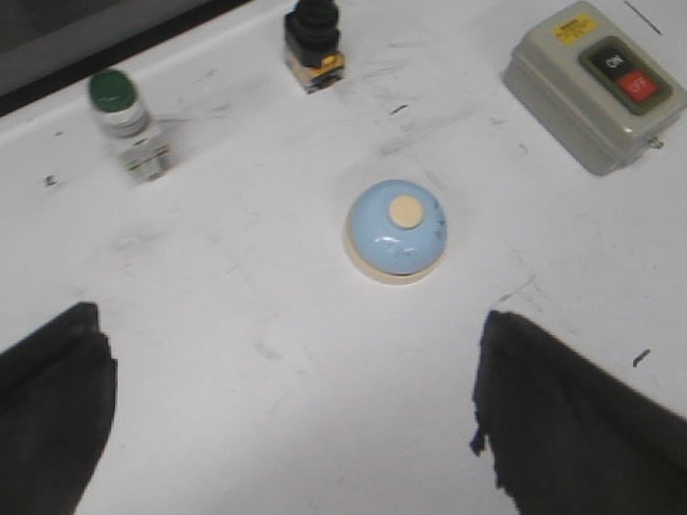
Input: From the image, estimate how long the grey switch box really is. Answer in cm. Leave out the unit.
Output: 10.3
